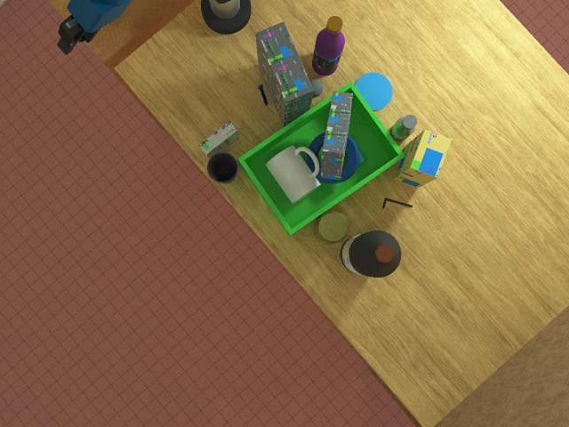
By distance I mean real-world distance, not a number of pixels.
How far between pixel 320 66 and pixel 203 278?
1.035 metres

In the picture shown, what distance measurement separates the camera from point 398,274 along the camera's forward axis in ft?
4.370

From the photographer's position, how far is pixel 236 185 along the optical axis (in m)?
1.342

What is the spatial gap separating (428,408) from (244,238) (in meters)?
0.983

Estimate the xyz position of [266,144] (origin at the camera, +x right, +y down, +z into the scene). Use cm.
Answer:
(-3.9, -14.9, 127.4)

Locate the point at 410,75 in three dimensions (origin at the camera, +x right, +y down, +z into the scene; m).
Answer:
(0.289, -0.318, 1.368)

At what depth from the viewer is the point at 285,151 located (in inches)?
50.08

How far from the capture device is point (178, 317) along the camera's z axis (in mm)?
2086

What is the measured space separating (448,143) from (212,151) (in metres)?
0.494

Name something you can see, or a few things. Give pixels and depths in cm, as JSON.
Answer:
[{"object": "box", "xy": [336, 135], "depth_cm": 116.6}, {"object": "bottle", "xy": [328, 47], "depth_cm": 120.6}]

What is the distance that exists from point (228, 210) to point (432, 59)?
0.985m

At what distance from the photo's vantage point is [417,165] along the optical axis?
1.187 metres

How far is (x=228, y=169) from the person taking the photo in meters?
1.340

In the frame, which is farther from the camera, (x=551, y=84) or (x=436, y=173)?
(x=551, y=84)

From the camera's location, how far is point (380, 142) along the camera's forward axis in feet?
4.398

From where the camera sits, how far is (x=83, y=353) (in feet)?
6.796

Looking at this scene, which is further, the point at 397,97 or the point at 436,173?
the point at 397,97

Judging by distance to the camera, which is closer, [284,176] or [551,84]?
[284,176]
